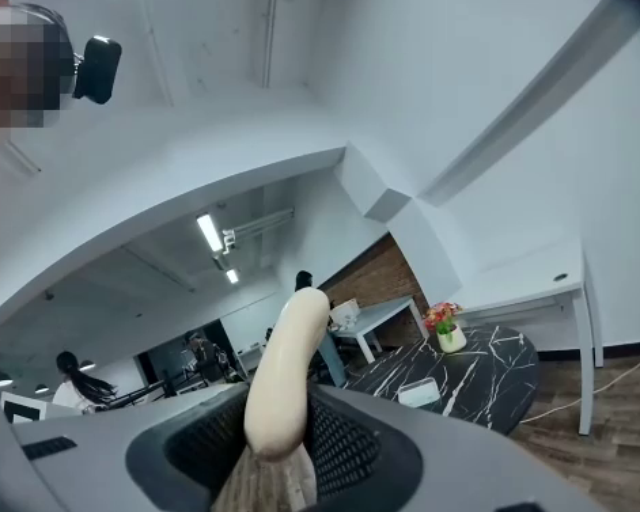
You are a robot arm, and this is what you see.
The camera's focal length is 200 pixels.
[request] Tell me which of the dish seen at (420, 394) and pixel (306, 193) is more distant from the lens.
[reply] pixel (306, 193)
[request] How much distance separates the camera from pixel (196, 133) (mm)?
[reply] Depth: 1314 millimeters.
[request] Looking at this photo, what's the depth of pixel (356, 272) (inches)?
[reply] About 115.0 inches.
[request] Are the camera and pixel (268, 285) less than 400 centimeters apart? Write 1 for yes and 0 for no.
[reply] 0
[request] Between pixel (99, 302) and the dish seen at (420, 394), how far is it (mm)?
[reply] ~5817 millimeters
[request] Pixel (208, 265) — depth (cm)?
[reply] It's roughly 464.8 centimeters from the lens.
